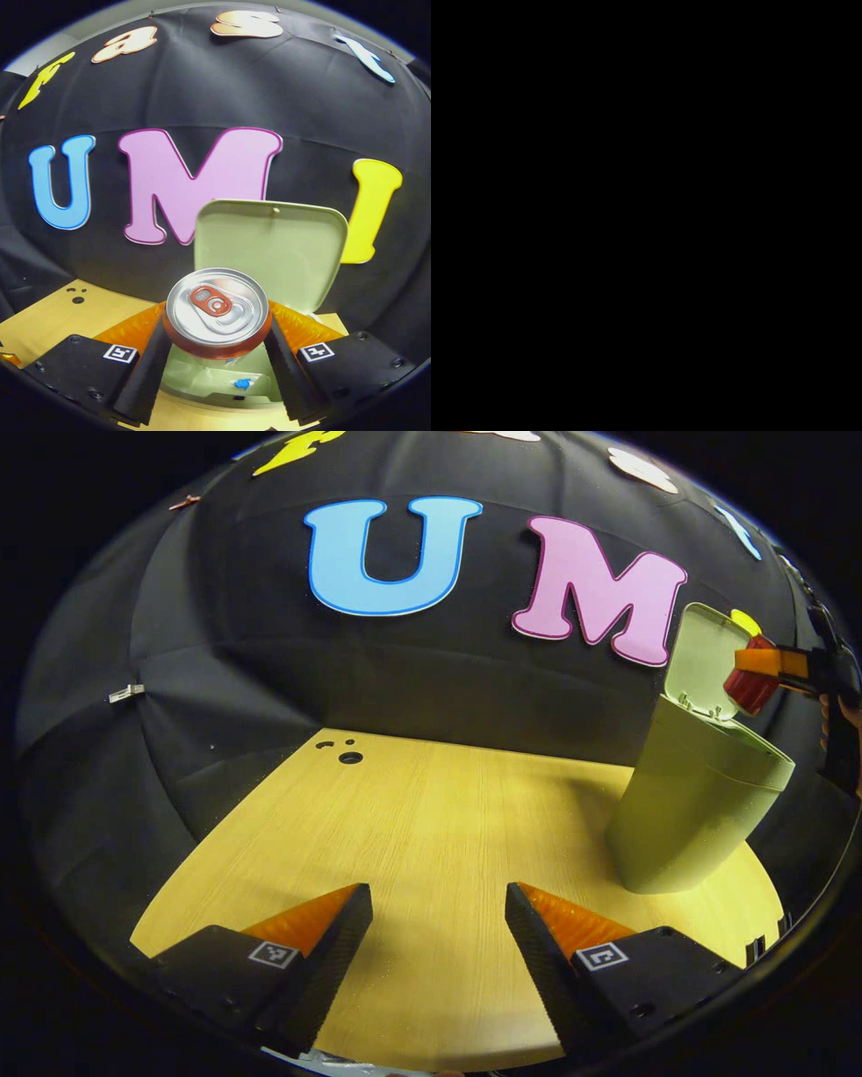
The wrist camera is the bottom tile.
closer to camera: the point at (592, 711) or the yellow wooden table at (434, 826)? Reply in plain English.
The yellow wooden table at (434, 826).
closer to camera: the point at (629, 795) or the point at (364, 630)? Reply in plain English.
The point at (629, 795).
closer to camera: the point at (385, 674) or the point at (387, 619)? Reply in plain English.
The point at (387, 619).
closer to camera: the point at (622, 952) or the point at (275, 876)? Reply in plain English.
The point at (622, 952).
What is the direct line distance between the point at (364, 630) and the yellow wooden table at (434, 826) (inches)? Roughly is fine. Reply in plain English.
I get 18 inches.
